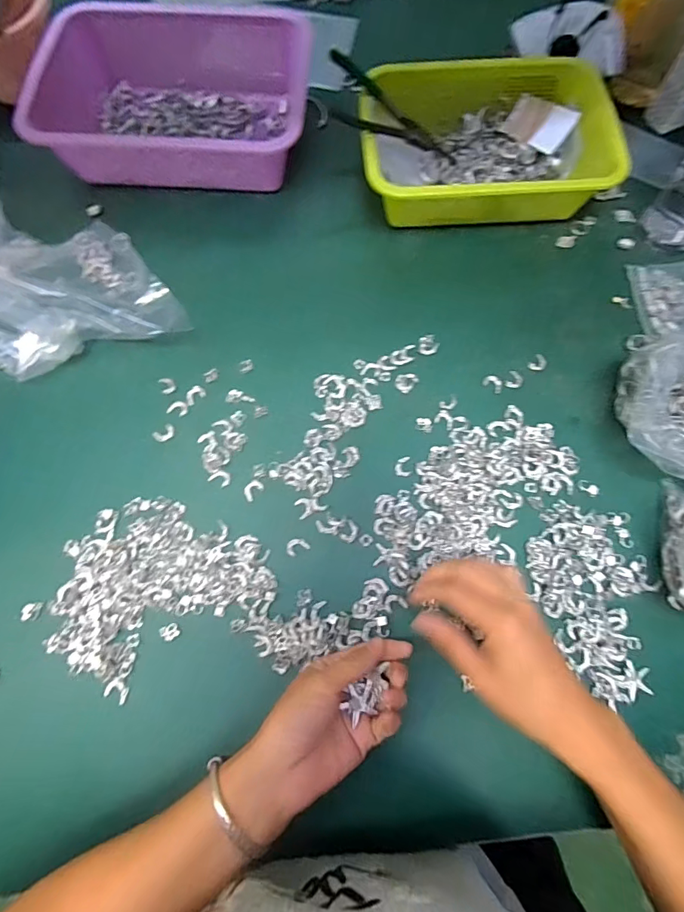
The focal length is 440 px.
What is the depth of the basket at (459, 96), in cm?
50.5
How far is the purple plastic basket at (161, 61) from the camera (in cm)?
52.4
